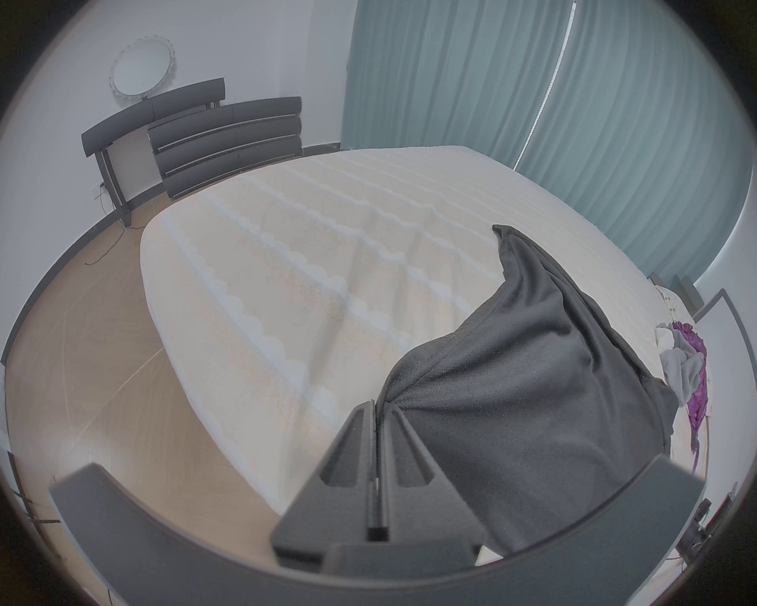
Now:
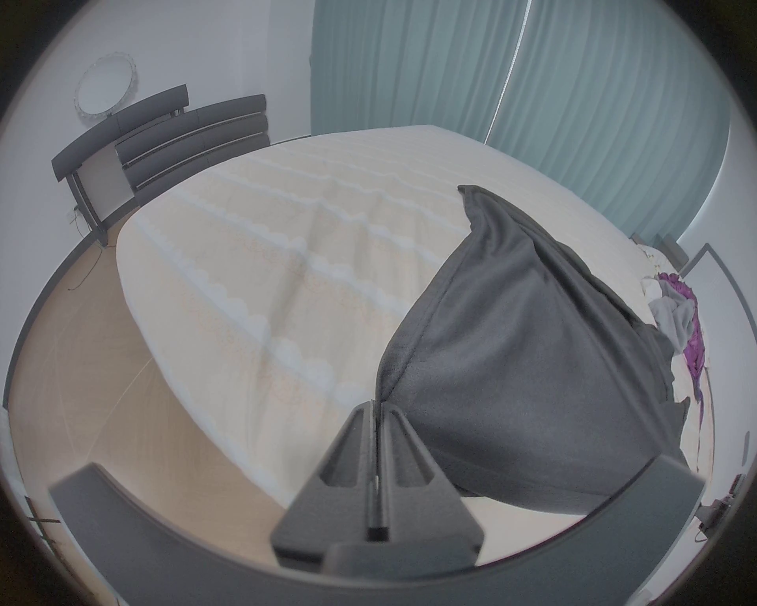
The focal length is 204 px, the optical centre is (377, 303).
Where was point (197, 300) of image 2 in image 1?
[230, 332]
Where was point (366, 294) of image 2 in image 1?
[404, 348]
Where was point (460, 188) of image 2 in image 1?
[495, 228]
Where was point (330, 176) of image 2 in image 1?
[368, 203]
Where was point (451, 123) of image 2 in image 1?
[483, 146]
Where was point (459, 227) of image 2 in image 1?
[493, 274]
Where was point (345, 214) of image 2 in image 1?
[384, 251]
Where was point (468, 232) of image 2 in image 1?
[502, 281]
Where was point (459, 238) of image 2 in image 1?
[493, 287]
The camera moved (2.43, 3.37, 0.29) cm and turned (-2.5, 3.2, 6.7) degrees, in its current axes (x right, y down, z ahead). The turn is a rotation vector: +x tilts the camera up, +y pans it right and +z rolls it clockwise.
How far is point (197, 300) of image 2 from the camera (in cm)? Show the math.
Same point in image 1: (230, 332)
Lens distortion: too large to triangulate
Depth: about 13.4 cm
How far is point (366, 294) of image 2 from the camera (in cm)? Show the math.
Same point in image 1: (404, 348)
Lens distortion: small
With the camera's turn undone = (404, 348) rotated by (2.5, -3.2, -6.7) degrees = (397, 336)
Shift in y = 336 - 294 = 42 px
Pixels from centre = 336 - 303 = 33 px
Depth = (focal length * move down - pixels from centre * move ahead) / shift = (204 * 3.37 - 33 * 0.29) / 42 = (687.48 - 9.57) / 42 = 677.91 / 42 = 16.1 cm
